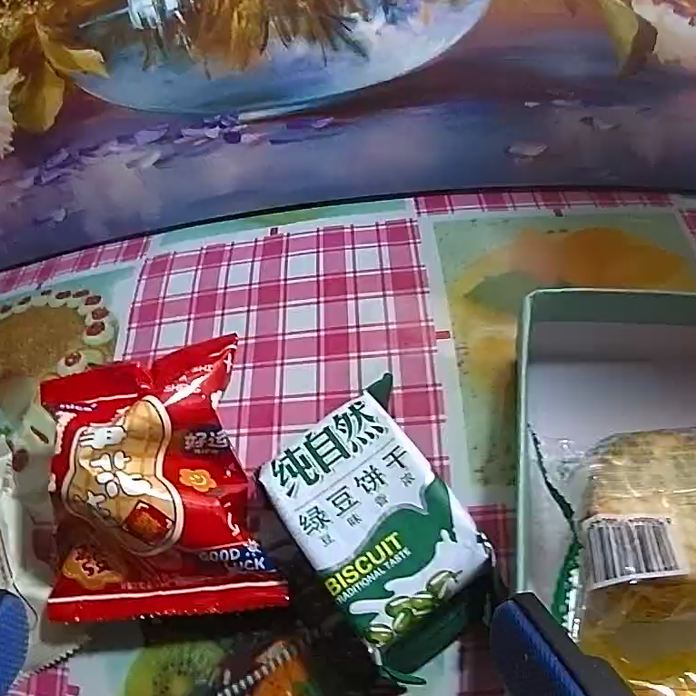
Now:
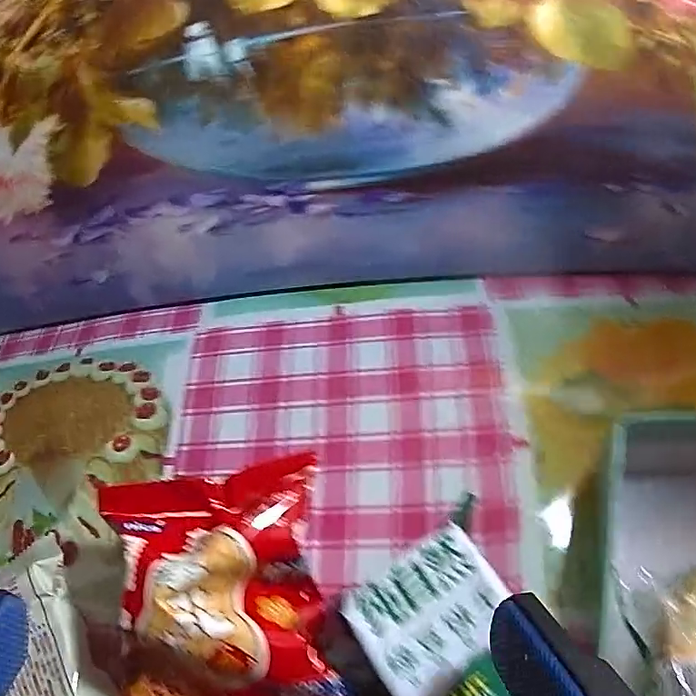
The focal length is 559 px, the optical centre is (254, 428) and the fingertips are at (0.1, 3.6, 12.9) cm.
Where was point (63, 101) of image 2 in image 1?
[22, 56]
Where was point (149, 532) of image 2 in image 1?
[81, 411]
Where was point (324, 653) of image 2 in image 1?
[250, 531]
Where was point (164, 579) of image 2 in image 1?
[87, 440]
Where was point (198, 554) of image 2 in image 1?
[120, 420]
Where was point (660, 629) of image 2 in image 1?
[585, 492]
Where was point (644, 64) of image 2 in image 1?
out of view
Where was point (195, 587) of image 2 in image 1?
[116, 449]
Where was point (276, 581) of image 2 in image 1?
[198, 452]
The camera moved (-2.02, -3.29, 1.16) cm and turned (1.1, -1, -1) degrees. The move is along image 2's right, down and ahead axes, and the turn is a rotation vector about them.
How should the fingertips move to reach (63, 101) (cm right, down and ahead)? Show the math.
In image 1: (22, 56)
Lens distortion: too large to triangulate
Depth by eye ≈ 18.3 cm
Right of the camera ≈ -7.5 cm
Down from the camera ≈ -12.9 cm
From the fingertips = (right, down, depth) − fingertips = (-7.5, -12.9, 18.3) − (0.1, 3.6, 12.9) = (-7.6, -16.5, 5.4) cm
Between the fingers? no
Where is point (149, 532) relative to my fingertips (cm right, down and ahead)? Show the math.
In image 1: (81, 411)
Lens distortion: small
Corrected for the turn = (81, 411) rotated by (-1.1, 1, 1) degrees = (92, 419)
Disparity in y = 419 − 532 = -113 px
Pixels from centre = 419 − 428 = -9 px
Depth = (focal length × move down − pixels from centre × move ahead) / disparity = (559 × (-3.29) − (-9) × 1.16) / (-113) = (-1839.11 − (-10.44)) / (-113) = -1828.67 / (-113) = 16.2 cm
Right of the camera = (x − centre x) × depth / focal length = (149 − 254) × 16.2 / 559 = -3.0 cm
Down from the camera = (y − centre y) × depth / focal length = (532 − 428) × 16.2 / 559 = 3.0 cm
From the fingertips = (right, down, depth) − fingertips = (-3.0, 3.0, 16.2) − (0.1, 3.6, 12.9) = (-3.1, -0.6, 3.3) cm
Between the fingers? no
